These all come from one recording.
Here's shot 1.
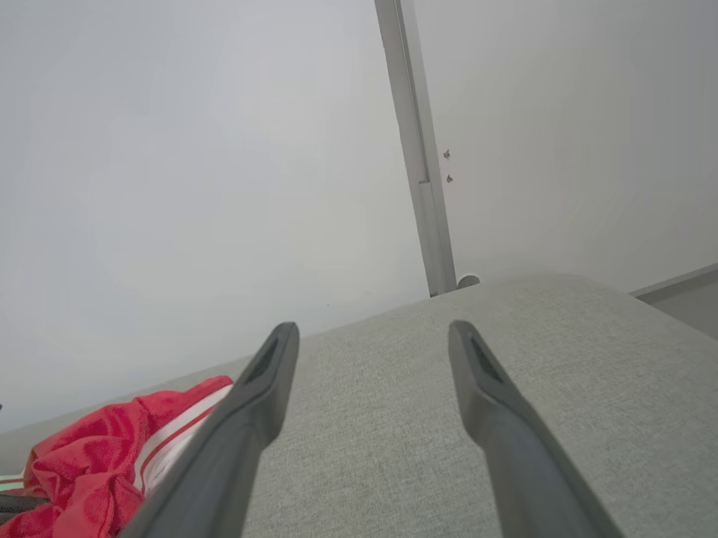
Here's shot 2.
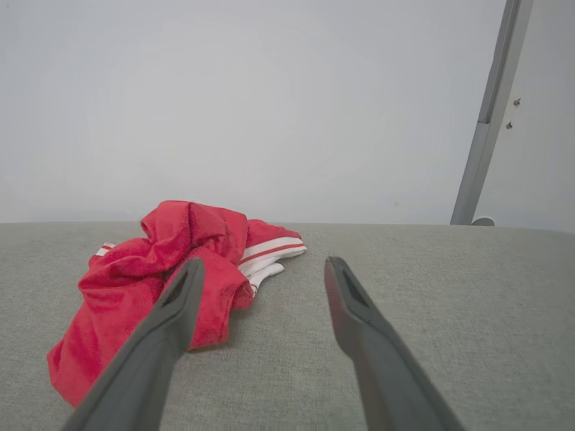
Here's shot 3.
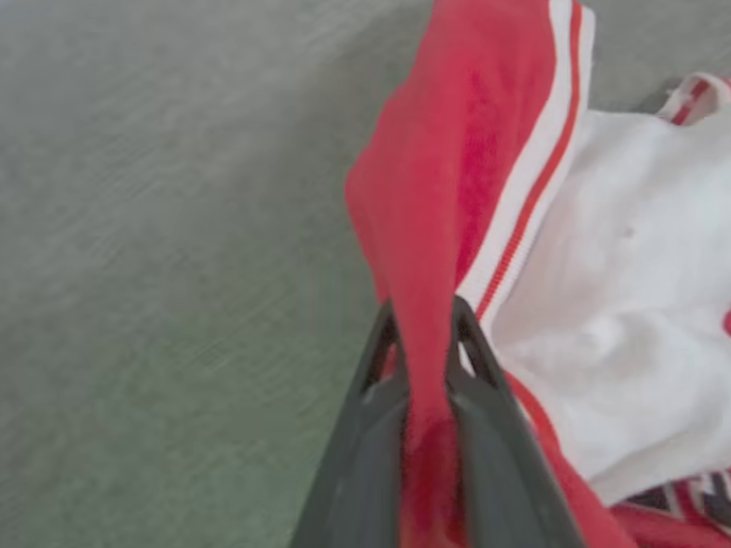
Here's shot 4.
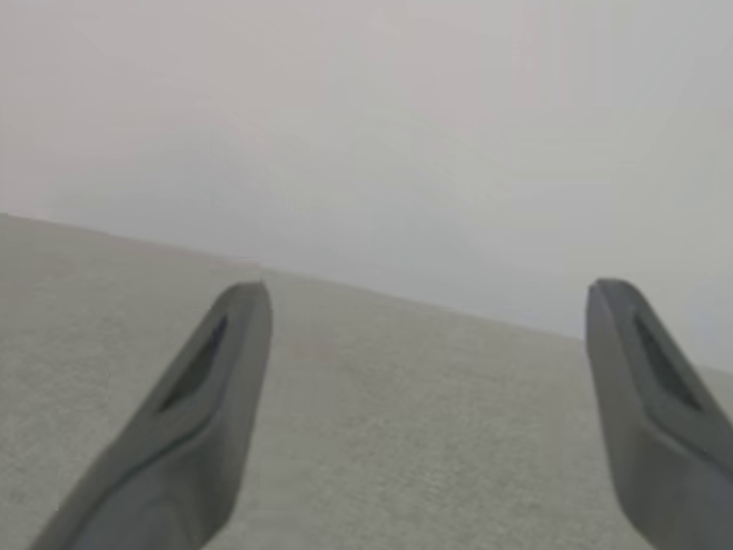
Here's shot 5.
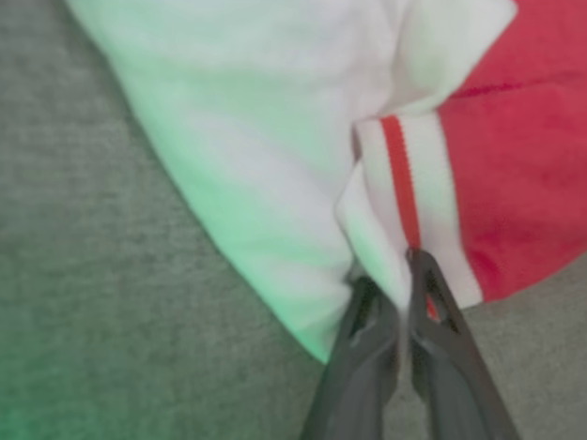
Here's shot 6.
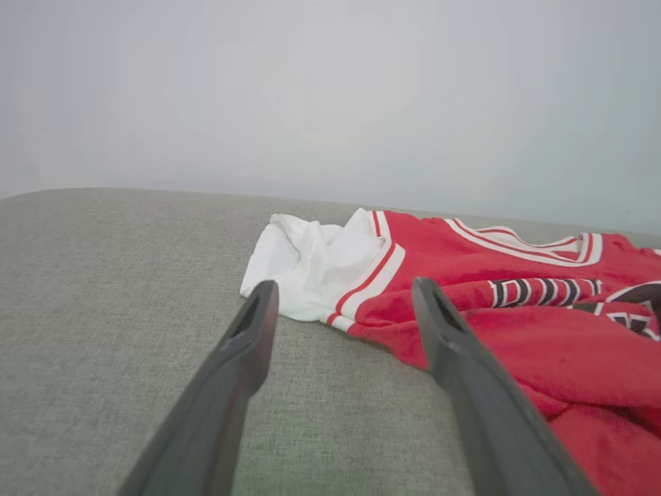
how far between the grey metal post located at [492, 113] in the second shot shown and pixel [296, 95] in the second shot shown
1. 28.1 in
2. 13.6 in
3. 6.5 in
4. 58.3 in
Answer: 2
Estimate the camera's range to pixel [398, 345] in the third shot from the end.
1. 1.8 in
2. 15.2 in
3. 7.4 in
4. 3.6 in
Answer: 2
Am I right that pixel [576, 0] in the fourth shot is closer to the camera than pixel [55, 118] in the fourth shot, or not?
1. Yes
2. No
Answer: 1
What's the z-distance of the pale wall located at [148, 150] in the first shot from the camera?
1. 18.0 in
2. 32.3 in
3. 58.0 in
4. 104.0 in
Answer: 1
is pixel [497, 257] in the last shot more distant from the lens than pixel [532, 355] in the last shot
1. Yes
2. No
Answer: 1
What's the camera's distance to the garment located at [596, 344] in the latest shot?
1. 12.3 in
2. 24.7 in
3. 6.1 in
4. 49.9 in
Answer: 3
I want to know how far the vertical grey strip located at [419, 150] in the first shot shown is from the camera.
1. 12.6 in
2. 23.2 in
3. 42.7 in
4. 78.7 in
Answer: 2
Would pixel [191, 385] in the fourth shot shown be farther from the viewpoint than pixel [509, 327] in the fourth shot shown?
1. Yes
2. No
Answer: 2
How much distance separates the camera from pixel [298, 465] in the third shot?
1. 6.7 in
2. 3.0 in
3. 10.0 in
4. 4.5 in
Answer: 1
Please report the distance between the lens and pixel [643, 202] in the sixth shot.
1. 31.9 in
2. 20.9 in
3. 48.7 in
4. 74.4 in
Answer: 2
